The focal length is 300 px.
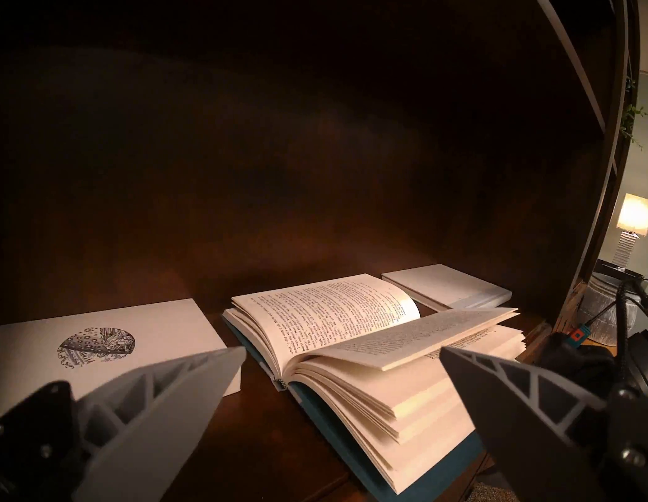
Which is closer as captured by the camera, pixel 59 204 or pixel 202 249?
pixel 59 204

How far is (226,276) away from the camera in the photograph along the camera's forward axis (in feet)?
1.37

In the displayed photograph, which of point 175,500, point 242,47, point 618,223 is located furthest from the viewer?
point 618,223

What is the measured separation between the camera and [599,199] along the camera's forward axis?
1.610 feet

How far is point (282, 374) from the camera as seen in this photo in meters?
0.29

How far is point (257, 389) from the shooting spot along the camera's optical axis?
0.29m

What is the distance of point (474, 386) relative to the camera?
82 millimetres

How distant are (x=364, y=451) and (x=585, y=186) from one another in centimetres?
63.0

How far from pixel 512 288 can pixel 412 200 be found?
0.31 meters

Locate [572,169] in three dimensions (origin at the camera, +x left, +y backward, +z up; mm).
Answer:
(-491, -525, 168)

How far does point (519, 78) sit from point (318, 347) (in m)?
0.43

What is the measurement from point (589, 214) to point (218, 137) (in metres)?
0.66

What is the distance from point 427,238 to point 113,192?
59.9cm

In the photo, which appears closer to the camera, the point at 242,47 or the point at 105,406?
the point at 105,406

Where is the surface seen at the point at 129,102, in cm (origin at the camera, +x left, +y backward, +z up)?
(19.8, -28.7, 15.2)

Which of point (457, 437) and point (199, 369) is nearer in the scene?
point (199, 369)

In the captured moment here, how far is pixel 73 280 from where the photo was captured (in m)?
0.30

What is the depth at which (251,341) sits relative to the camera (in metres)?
0.33

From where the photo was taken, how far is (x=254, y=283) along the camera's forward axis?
1.471 feet

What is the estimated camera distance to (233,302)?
359 mm

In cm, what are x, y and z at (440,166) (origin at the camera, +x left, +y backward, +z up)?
(-24.8, -62.6, 18.1)

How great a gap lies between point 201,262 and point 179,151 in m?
0.14

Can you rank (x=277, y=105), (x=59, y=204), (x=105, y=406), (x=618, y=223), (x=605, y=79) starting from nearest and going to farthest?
1. (x=105, y=406)
2. (x=59, y=204)
3. (x=277, y=105)
4. (x=605, y=79)
5. (x=618, y=223)
